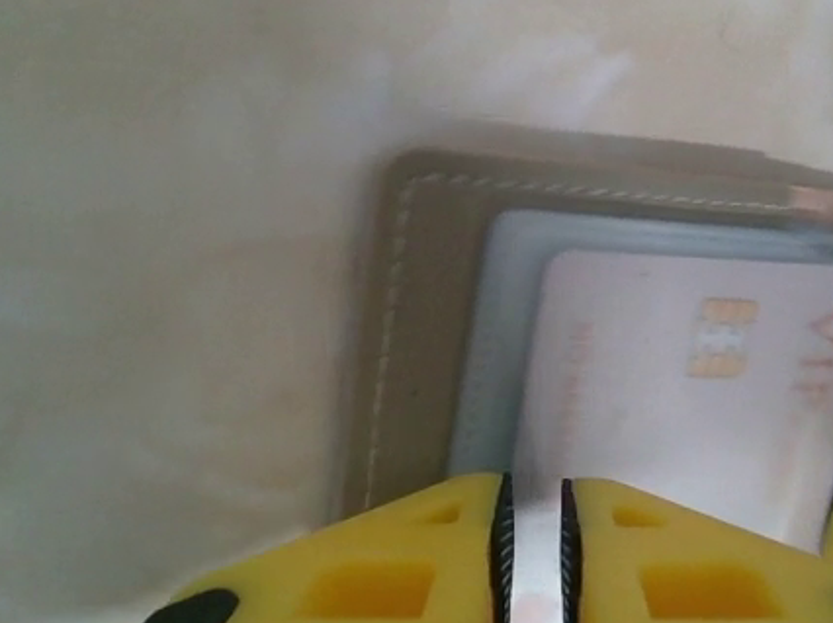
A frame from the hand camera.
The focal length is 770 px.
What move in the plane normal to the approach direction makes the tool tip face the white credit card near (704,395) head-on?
right by 0.023 m; up by 0.004 m
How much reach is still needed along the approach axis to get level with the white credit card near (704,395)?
0.018 m
